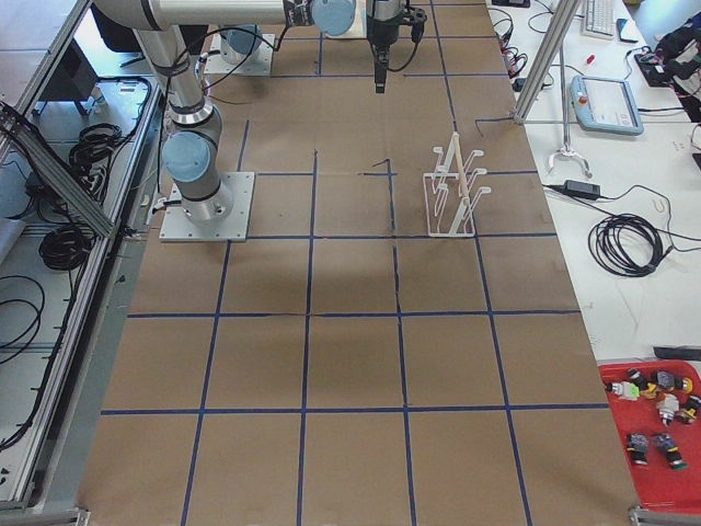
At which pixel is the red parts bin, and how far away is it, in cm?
(655, 404), 100.1 cm
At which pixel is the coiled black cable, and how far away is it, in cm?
(621, 244), 121.7 cm
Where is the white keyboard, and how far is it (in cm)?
(600, 23), 176.6 cm
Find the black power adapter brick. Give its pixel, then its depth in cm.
(581, 189), 133.1 cm
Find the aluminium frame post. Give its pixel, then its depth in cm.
(540, 66), 121.4 cm
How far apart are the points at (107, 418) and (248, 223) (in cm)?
60.1
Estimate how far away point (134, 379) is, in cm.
98.3
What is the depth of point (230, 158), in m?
1.336
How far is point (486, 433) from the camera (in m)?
0.916
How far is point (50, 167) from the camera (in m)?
1.592
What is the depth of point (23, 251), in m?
1.923
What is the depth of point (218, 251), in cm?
116.1
